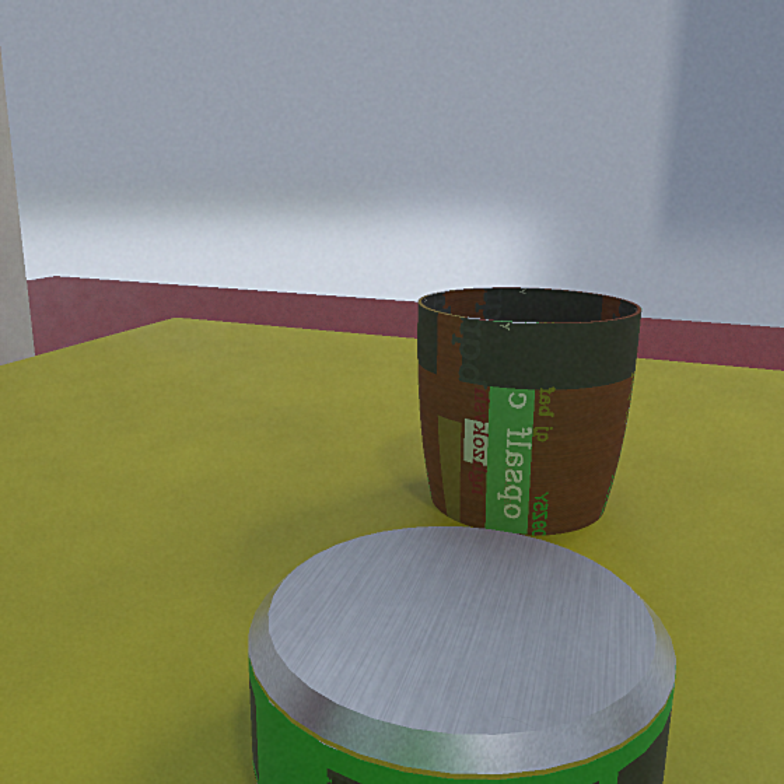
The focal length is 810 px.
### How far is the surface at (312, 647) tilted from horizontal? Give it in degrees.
0

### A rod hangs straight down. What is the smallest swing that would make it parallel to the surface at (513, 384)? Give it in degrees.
1

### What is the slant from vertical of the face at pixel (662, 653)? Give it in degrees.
45

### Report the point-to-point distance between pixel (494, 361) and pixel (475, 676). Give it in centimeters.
13

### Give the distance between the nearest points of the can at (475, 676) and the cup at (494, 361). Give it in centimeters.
6

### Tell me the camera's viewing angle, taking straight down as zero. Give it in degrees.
74

